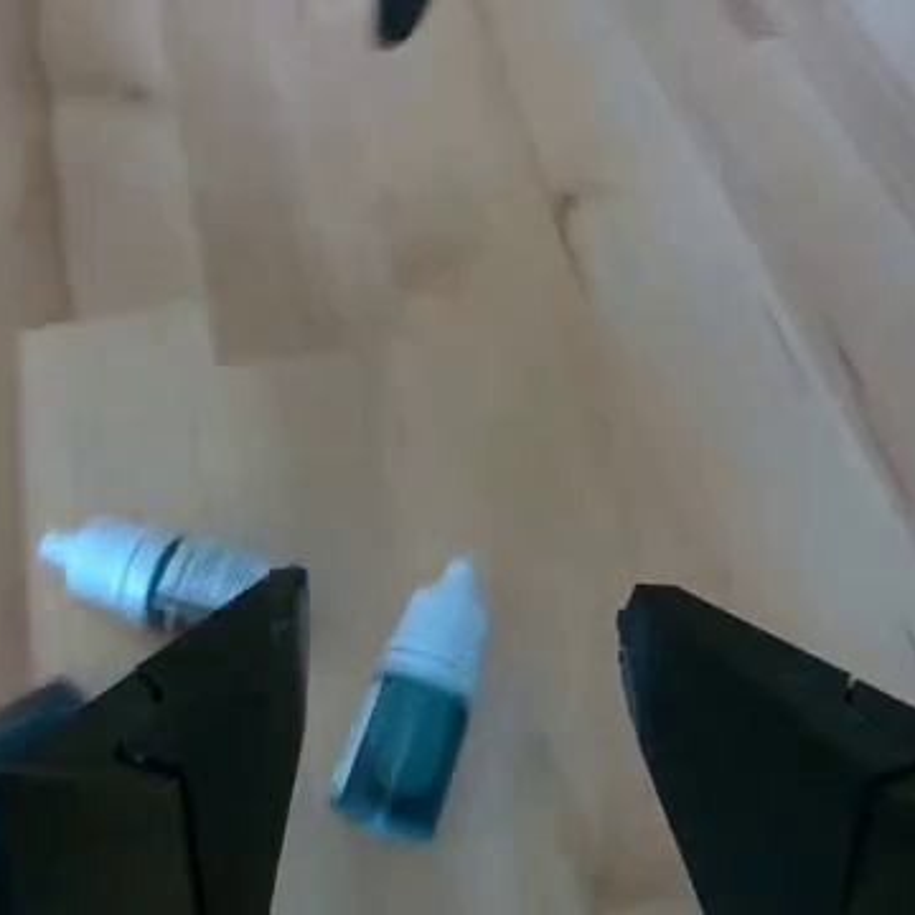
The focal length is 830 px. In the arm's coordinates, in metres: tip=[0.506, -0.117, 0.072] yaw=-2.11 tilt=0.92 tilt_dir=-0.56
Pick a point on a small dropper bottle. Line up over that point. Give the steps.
Small dropper bottle: at (395, 773)
Spot straight below the gripper: (454, 689)
Offset right in the image ~ -0.010 m
Offset up in the image ~ -0.013 m
Image right, in the arm's axes = (cos(yaw), sin(yaw)) = (cos(-2.11), sin(-2.11)) = (-0.513, -0.858)
Image up, in the arm's axes = (-sin(yaw), cos(yaw)) = (0.858, -0.513)
Move = offset right * image right + offset up * image up = -0.010 * (-0.513, -0.858) + (-0.013) * (0.858, -0.513) = (-0.006, 0.015) m
Target = tip + move = (0.506, -0.117) + (-0.006, 0.015) = (0.500, -0.102) m
Distance to move = sqrt((-0.006)**2 + 0.015**2) = 0.016 m
Already lined up (within 0.02 m)? 0.016 < 0.02, so yes
